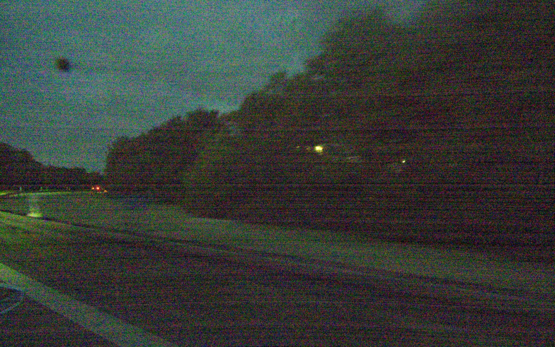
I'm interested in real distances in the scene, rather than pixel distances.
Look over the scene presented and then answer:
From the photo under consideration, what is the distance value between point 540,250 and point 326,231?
28.1 ft

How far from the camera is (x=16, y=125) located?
6.59 m

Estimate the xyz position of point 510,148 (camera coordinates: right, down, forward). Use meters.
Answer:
(7.53, -0.93, 9.20)

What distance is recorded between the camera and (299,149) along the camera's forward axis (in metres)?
17.4

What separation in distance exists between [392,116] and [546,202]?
5.99m

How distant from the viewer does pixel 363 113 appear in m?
13.2

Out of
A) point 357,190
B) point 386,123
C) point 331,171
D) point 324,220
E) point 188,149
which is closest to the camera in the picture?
point 386,123

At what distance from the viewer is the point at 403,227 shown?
41.2ft

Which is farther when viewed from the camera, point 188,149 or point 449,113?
point 188,149

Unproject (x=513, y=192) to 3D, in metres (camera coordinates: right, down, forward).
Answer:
(6.79, 0.39, 8.17)

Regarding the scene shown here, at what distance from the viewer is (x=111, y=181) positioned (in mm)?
52177

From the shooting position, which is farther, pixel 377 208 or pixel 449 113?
pixel 377 208

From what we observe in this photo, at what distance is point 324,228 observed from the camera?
16.1 m

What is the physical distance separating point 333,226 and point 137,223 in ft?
32.9

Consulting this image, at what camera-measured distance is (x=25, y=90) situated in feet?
21.7

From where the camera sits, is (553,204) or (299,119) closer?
(553,204)

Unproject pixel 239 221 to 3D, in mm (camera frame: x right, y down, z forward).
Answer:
(-2451, 2631, 18000)

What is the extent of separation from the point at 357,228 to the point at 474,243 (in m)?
5.00

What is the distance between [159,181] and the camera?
38.7 m

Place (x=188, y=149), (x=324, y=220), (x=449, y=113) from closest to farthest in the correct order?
(x=449, y=113) < (x=324, y=220) < (x=188, y=149)

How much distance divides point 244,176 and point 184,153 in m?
21.3

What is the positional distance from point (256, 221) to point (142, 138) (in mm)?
36436

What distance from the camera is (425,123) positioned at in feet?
46.8
